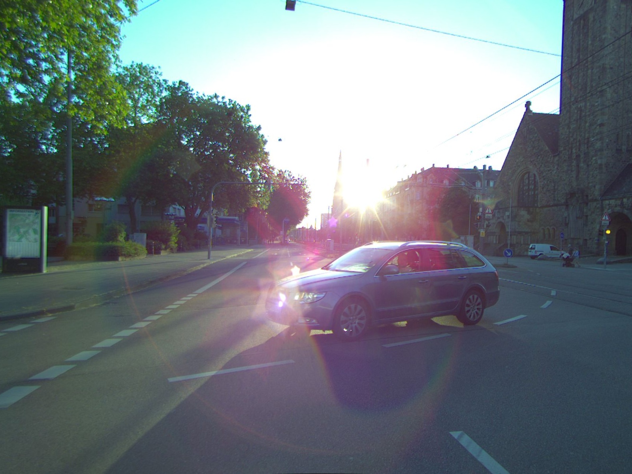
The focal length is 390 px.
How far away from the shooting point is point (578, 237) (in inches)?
1823

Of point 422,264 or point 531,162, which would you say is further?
point 531,162

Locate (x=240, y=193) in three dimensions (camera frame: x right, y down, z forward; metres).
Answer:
(-10.44, -5.71, 54.07)

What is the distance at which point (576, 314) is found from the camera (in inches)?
322

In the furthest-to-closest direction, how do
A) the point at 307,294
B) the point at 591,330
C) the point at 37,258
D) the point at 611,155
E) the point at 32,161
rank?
1. the point at 32,161
2. the point at 611,155
3. the point at 37,258
4. the point at 591,330
5. the point at 307,294

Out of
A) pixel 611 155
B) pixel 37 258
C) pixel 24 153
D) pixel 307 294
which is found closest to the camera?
pixel 307 294

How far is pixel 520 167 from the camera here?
5859 centimetres

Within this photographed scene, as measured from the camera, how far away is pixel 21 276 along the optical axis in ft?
41.6

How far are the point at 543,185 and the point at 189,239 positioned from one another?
4660cm

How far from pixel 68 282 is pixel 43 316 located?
4.76 m

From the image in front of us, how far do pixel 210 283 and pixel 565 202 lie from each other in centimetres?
4984

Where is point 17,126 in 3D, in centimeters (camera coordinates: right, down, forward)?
(-3590, -1272, 4763)

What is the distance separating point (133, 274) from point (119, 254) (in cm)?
982

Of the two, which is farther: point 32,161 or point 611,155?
point 32,161

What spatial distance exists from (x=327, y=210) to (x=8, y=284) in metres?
61.1

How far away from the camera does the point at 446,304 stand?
6908mm

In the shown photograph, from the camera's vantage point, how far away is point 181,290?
11769mm

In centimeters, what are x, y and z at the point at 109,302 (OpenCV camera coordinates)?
(-507, 155, 967)

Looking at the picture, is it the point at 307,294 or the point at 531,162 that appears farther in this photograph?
the point at 531,162

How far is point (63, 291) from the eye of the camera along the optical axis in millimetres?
10237

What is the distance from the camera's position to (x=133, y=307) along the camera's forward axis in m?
8.93

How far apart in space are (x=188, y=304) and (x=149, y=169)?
38.8 m

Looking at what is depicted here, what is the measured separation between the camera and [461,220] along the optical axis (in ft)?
236
